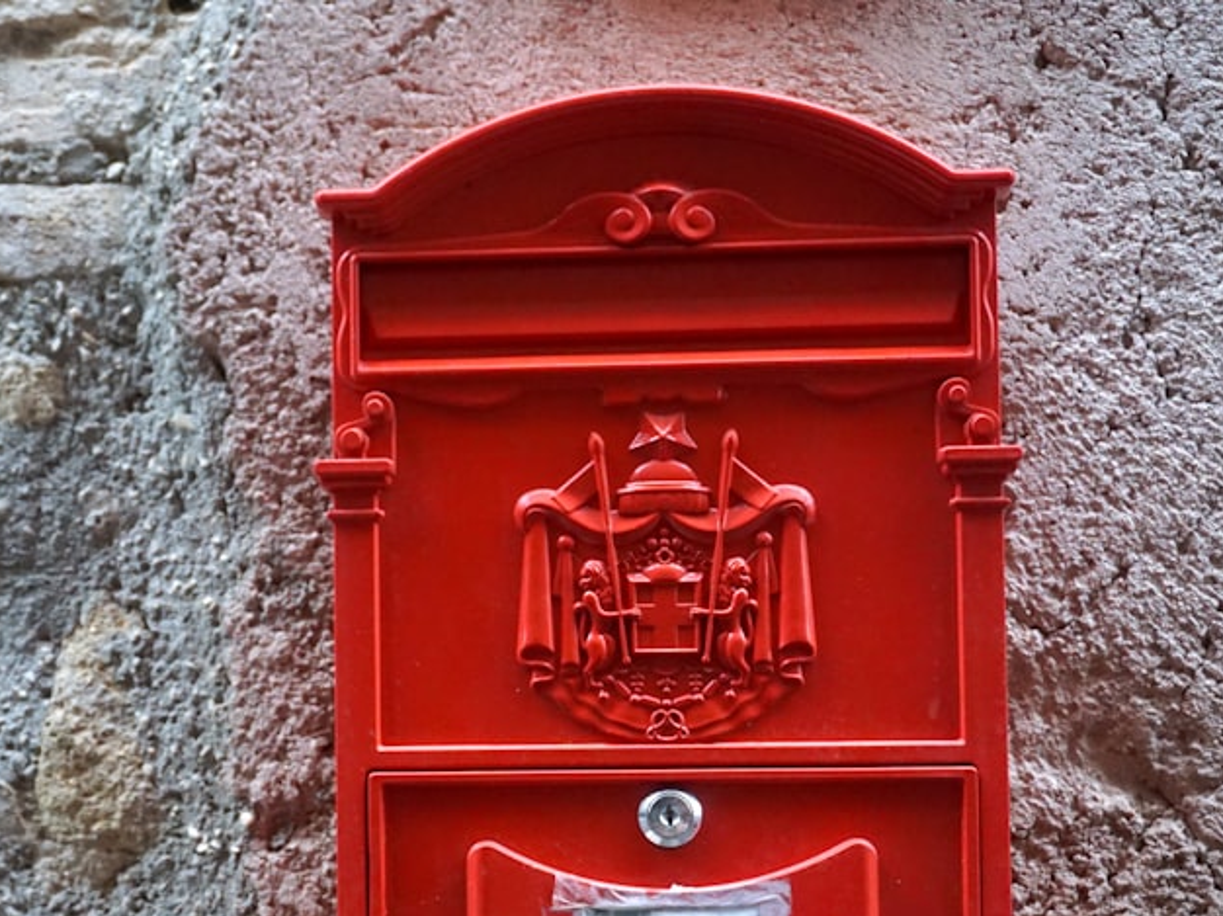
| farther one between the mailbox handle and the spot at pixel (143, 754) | The spot at pixel (143, 754) |
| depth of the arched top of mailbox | 0.891 m |
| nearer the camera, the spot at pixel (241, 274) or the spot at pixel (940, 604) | The spot at pixel (940, 604) |
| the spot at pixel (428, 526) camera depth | 0.881 m |
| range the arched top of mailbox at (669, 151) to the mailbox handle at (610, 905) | 0.278 m |
